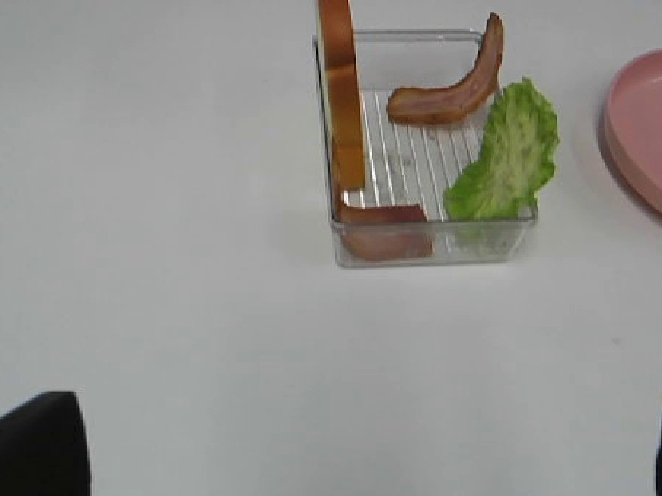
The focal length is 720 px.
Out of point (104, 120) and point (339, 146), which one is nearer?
point (339, 146)

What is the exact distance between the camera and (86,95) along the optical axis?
1.864 ft

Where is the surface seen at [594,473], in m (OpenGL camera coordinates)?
(0.149, -0.127, -0.401)

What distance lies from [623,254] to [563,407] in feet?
0.435

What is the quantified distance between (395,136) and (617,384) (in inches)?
9.60

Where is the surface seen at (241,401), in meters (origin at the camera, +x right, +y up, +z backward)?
(-0.052, -0.089, -0.420)

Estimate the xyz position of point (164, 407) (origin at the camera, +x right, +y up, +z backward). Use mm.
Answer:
(-95, -91, -417)

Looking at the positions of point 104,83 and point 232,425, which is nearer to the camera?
point 232,425

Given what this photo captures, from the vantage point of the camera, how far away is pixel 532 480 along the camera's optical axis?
15.64 inches

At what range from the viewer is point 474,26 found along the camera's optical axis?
643 mm

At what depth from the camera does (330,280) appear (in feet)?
1.552

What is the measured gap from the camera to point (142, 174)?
52.1 cm

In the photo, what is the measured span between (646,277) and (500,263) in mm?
100

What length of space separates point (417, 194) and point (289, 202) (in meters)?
0.093

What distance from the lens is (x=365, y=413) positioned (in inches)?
16.46

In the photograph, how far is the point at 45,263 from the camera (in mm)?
473

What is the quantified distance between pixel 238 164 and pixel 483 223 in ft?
0.621

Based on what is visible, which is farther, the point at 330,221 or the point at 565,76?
the point at 565,76

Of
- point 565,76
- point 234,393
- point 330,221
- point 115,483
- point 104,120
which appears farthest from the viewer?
point 565,76

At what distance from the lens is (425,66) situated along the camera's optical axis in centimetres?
60.3

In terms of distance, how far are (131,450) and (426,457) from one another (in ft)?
0.532

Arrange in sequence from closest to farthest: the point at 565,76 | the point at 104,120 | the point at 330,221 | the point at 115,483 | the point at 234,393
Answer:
the point at 115,483, the point at 234,393, the point at 330,221, the point at 104,120, the point at 565,76

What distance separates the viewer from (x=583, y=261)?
1.609 feet
